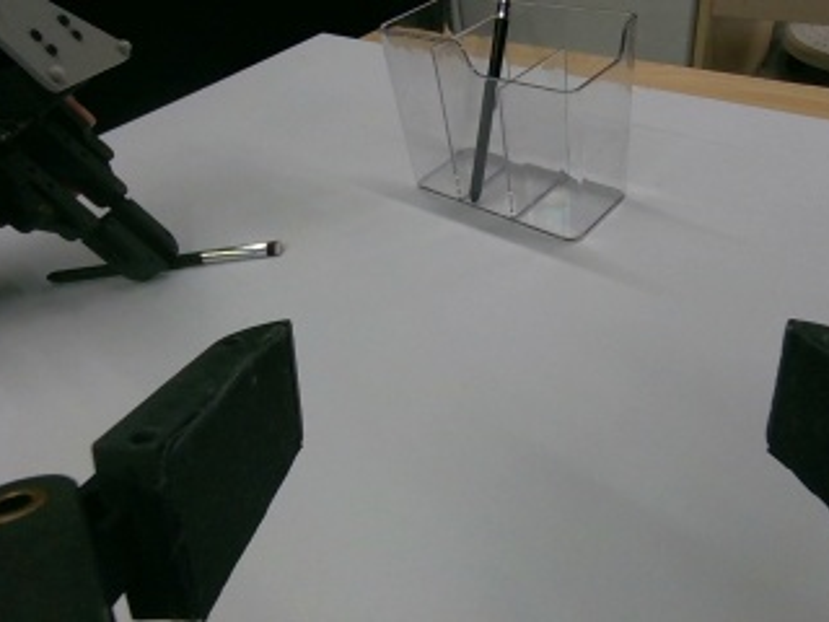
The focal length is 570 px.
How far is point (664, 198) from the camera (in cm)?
33.1
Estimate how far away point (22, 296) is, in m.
0.34
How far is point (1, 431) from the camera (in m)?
0.26
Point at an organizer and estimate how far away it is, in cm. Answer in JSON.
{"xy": [558, 143], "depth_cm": 27.3}
